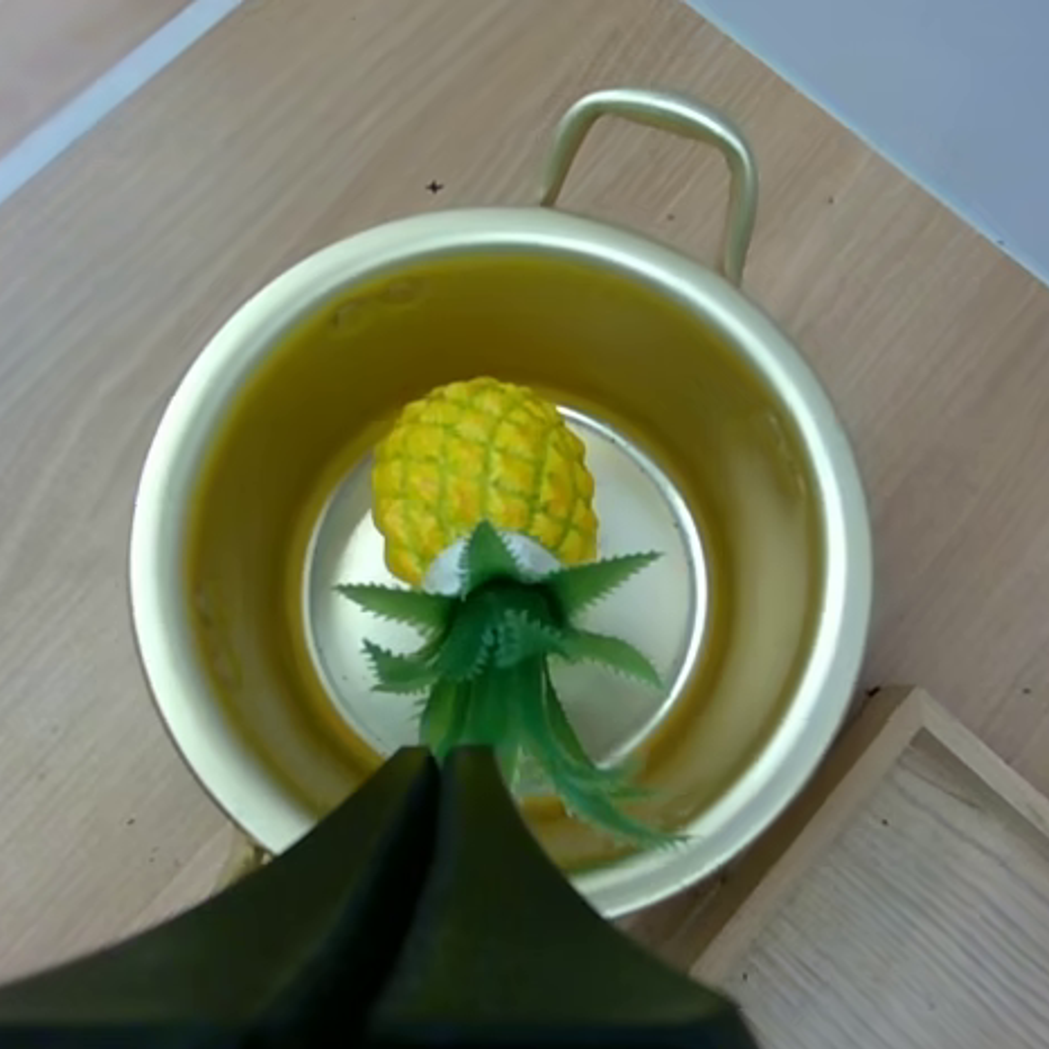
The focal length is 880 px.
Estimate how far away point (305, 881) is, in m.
0.077
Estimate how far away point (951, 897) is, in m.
0.242
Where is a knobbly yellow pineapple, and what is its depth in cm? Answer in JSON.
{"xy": [485, 476], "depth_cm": 20.6}
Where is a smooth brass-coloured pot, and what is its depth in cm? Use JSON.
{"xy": [163, 590], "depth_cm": 18.6}
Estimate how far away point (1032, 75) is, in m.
0.311
